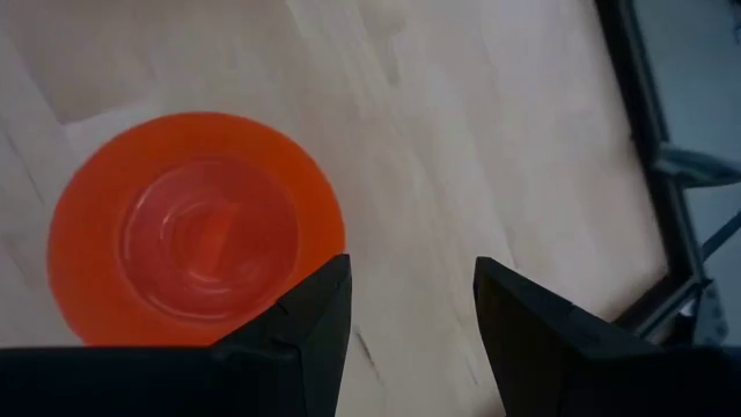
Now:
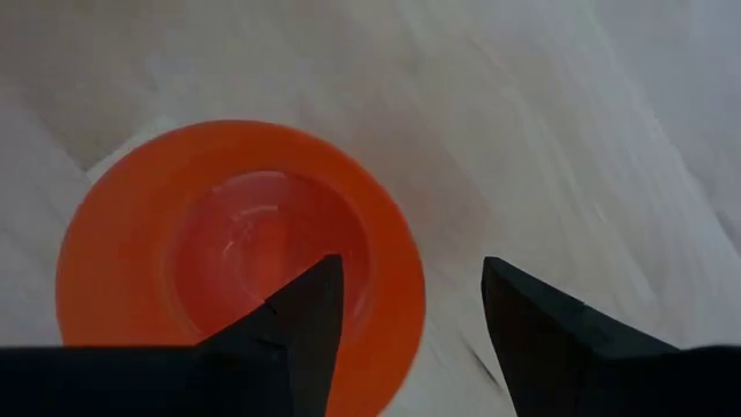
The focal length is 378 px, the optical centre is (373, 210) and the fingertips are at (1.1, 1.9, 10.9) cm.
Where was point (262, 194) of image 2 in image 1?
[212, 180]
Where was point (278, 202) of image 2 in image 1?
[224, 189]
